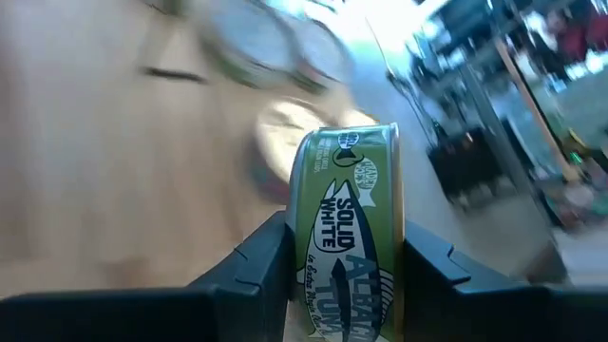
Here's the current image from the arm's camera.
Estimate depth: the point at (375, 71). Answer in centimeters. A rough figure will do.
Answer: Roughly 286 centimeters
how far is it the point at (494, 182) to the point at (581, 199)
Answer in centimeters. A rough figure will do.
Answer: Roughly 230 centimeters
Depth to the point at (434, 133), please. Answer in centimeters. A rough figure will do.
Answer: Roughly 308 centimeters
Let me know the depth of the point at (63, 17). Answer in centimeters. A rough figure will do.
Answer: Roughly 35 centimeters
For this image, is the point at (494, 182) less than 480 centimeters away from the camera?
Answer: Yep
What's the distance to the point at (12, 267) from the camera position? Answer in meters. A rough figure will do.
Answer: Roughly 0.25 meters
